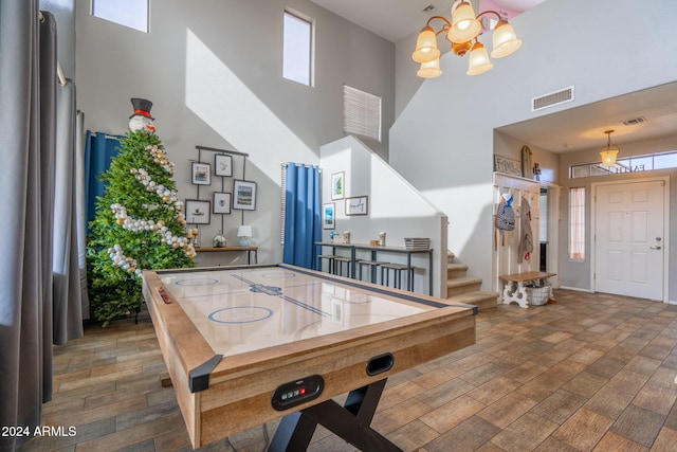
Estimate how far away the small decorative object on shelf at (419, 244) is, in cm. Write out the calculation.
Edge pixels: (404, 243), (430, 243)
Physical size ≈ 33.7 cm
Apparent size = 430 - 404 = 26 px
Focal length ≈ 330 px
Depth = focal length * physical size / apparent size = 330 * 33.7 / 26 = 427.7 cm
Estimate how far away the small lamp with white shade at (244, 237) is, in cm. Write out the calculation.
Edge pixels: (244, 225), (244, 246)
Physical size ≈ 33.2 cm
Apparent size = 246 - 225 = 21 px
Depth = focal length * physical size / apparent size = 330 * 33.2 / 21 = 521.7 cm
